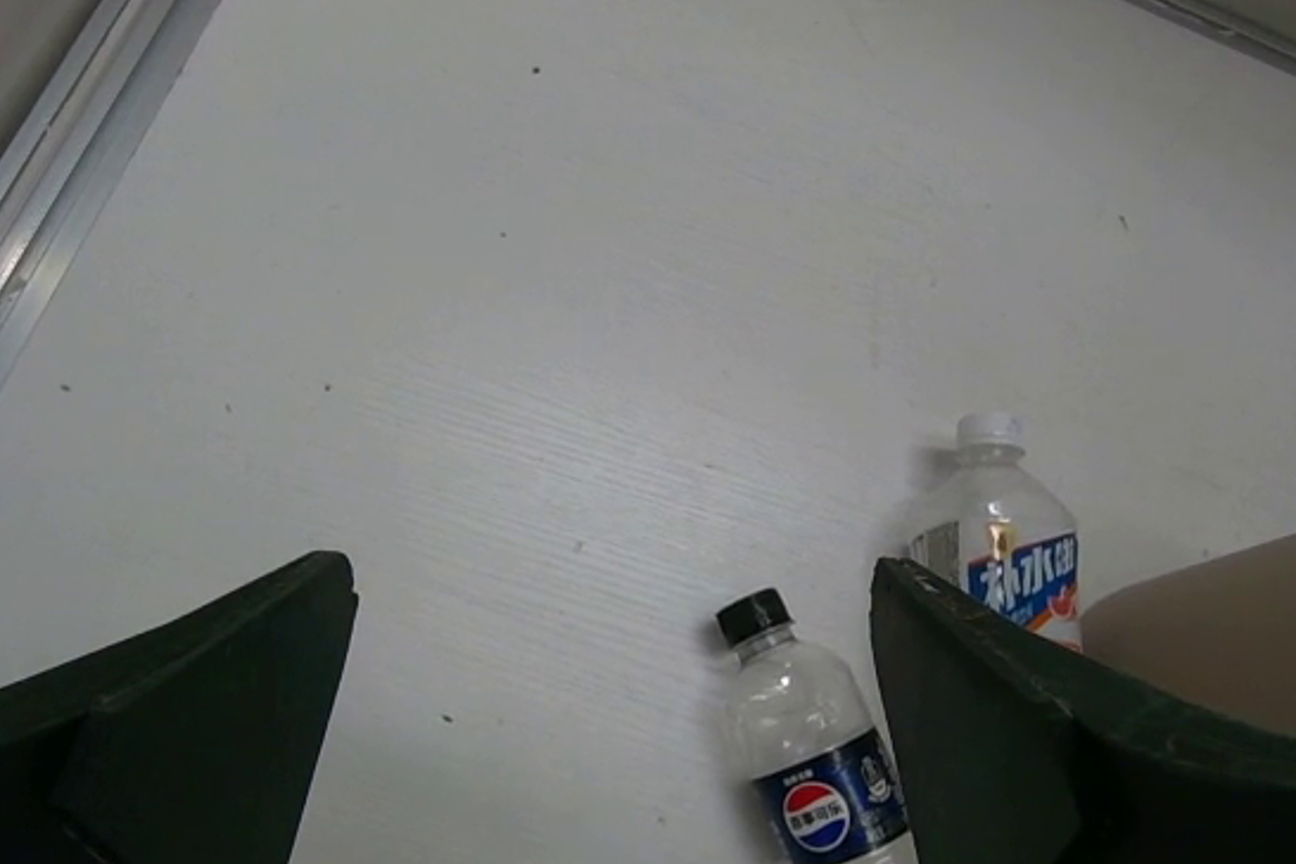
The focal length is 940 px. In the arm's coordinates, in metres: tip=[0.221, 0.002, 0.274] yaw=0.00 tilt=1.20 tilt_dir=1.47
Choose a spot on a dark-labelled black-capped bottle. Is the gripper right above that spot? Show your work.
Dark-labelled black-capped bottle: pixel (829, 801)
Going straight down, the gripper lands at: (480, 693)
Offset right in the picture ≈ 0.133 m
Offset up in the picture ≈ -0.042 m
Picture right, in the arm's axes = (cos(yaw), sin(yaw)) = (cos(0.00), sin(0.00)) = (1.000, 0.000)
Picture up, in the arm's axes = (-sin(yaw), cos(yaw)) = (0.000, 1.000)
Move = offset right × picture right + offset up × picture up = 0.133 × (1.000, 0.000) + (-0.042) × (0.000, 1.000) = (0.133, -0.042) m
New position = tip + move = (0.221, 0.002) + (0.133, -0.042) = (0.354, -0.040) m
Length of the move = √(0.133² + (-0.042)²) = 0.139 m
Lined up (within 0.02 m)? 0.139 ≥ 0.02, so no
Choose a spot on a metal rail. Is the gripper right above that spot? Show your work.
Metal rail: pixel (41, 226)
Going straight down, the gripper lands at: (480, 693)
Offset right in the picture ≈ -0.215 m
Offset up in the picture ≈ 0.209 m
Picture right, in the arm's axes = (cos(yaw), sin(yaw)) = (cos(0.00), sin(0.00)) = (1.000, 0.000)
Picture up, in the arm's axes = (-sin(yaw), cos(yaw)) = (0.000, 1.000)
Move = offset right × picture right + offset up × picture up = -0.215 × (1.000, 0.000) + 0.209 × (0.000, 1.000) = (-0.215, 0.209) m
New position = tip + move = (0.221, 0.002) + (-0.215, 0.209) = (0.006, 0.211) m
Length of the move = √((-0.215)² + 0.209²) = 0.300 m
Lined up (within 0.02 m)? 0.300 ≥ 0.02, so no
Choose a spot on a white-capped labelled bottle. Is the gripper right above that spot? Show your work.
White-capped labelled bottle: pixel (995, 547)
Going straight down, the gripper lands at: (480, 693)
Offset right in the picture ≈ 0.211 m
Offset up in the picture ≈ 0.061 m
Picture right, in the arm's axes = (cos(yaw), sin(yaw)) = (cos(0.00), sin(0.00)) = (1.000, 0.000)
Picture up, in the arm's axes = (-sin(yaw), cos(yaw)) = (0.000, 1.000)
Move = offset right × picture right + offset up × picture up = 0.211 × (1.000, 0.000) + 0.061 × (0.000, 1.000) = (0.211, 0.061) m
New position = tip + move = (0.221, 0.002) + (0.211, 0.061) = (0.432, 0.063) m
Length of the move = √(0.211² + 0.061²) = 0.220 m
Lined up (within 0.02 m)? 0.220 ≥ 0.02, so no
